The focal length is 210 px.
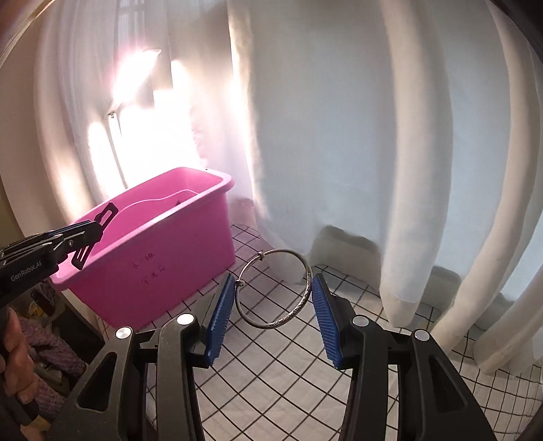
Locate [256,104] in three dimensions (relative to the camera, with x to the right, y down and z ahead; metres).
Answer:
(-0.018, -0.146, 0.239)

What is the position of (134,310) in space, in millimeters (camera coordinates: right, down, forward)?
(-234, 150, 285)

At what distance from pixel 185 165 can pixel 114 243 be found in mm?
301

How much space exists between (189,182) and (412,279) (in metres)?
0.482

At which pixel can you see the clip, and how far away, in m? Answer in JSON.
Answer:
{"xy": [98, 225], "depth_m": 0.139}

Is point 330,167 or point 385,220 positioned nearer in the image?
point 385,220

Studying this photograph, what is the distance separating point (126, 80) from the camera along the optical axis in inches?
13.17

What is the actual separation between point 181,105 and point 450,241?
0.545 m

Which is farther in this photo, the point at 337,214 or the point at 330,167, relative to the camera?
the point at 337,214

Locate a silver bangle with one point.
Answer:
(274,289)

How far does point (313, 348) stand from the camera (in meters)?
0.265

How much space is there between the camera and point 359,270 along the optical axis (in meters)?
0.355

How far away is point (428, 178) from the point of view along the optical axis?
0.157 metres

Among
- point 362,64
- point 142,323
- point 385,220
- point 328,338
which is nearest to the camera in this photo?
point 328,338

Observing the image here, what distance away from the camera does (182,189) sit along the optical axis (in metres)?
0.502

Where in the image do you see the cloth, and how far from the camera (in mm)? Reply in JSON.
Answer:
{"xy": [271, 375], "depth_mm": 236}

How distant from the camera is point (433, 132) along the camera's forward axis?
134mm

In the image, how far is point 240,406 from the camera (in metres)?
0.197

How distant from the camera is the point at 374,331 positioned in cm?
6.6

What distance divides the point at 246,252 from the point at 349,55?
1.382 ft
